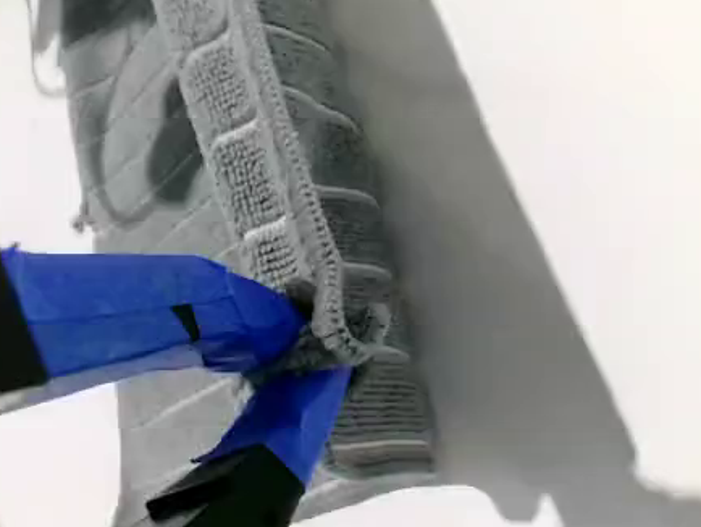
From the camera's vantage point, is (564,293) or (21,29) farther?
(21,29)

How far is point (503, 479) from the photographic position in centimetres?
19.5

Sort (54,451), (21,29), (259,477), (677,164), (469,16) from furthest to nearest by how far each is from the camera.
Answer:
(21,29), (54,451), (469,16), (677,164), (259,477)

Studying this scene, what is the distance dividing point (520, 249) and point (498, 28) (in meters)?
0.066

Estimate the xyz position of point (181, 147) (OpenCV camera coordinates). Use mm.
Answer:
(-70, -48, 311)

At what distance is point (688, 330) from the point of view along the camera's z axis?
16.2cm

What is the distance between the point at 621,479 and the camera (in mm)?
170

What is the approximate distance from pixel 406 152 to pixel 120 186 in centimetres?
16.7

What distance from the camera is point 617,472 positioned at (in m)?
0.171

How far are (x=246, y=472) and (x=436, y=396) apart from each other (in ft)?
0.407

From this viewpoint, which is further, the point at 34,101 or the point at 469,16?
the point at 34,101

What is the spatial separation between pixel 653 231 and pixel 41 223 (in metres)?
0.408

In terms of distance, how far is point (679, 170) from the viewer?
0.549 ft

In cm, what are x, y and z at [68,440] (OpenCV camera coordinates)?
(-15.0, 9.5, 40.1)

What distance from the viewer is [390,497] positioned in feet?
0.737

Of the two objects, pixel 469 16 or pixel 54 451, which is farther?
pixel 54 451

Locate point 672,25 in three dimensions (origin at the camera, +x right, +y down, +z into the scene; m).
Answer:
(0.077, -0.057, 0.171)

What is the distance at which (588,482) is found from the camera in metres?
0.176

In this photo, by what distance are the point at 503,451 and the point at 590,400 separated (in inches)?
1.20

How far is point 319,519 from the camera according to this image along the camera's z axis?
24.7cm

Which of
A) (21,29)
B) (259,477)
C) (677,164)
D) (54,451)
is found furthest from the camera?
(21,29)

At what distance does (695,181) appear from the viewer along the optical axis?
16.4cm

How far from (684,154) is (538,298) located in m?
0.051
